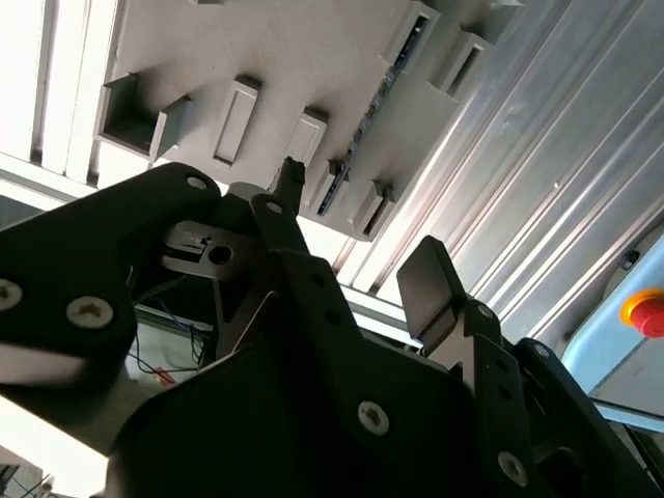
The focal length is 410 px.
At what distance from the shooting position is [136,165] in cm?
29.9

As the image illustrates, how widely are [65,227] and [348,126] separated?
22.3 cm

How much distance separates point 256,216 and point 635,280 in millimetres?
316

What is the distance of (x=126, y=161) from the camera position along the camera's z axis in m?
0.298

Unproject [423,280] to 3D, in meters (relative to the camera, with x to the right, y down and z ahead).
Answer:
(0.033, 0.012, 0.146)

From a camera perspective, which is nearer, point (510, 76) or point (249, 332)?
point (249, 332)

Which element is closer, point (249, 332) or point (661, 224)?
point (249, 332)

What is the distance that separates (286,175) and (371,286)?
0.229 m

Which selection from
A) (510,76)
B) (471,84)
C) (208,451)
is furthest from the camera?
(510,76)

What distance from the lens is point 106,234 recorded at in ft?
0.259

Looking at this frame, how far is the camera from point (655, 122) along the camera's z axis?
280 millimetres

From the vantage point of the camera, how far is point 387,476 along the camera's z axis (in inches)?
2.48

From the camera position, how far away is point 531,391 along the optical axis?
0.110m

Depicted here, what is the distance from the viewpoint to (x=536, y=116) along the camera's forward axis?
0.909 ft

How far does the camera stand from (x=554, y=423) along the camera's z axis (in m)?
0.101

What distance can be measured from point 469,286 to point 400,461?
30.7 centimetres

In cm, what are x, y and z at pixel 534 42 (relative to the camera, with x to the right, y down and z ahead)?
(12.7, -12.7, 25.3)

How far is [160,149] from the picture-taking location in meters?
0.250

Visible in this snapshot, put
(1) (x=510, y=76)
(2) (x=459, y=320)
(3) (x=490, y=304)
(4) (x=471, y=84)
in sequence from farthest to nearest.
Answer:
(3) (x=490, y=304)
(1) (x=510, y=76)
(4) (x=471, y=84)
(2) (x=459, y=320)

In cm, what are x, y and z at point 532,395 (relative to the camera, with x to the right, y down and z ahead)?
(5.4, 4.0, 10.9)

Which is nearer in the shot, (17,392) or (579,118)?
(17,392)

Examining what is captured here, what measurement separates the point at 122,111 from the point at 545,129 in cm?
28.0

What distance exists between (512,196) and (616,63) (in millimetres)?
104
